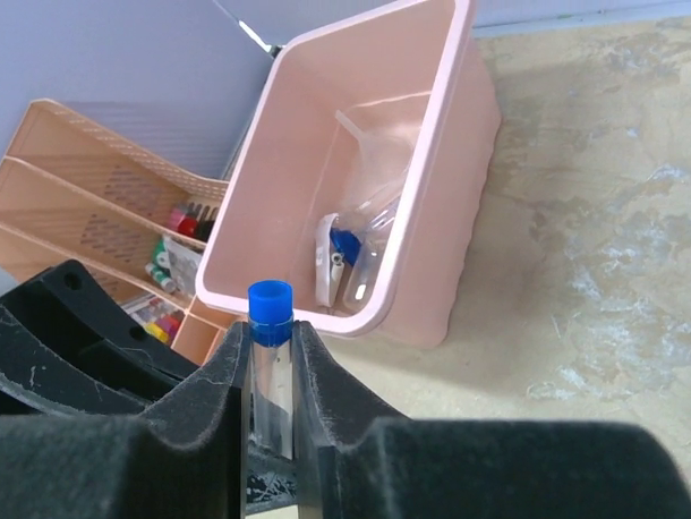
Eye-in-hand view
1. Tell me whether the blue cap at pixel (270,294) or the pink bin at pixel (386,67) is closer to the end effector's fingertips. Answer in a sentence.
The fingertips lie closer to one of the blue cap at pixel (270,294) and the pink bin at pixel (386,67): the blue cap.
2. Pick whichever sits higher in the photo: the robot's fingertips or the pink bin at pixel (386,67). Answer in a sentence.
The pink bin at pixel (386,67) is higher in the photo.
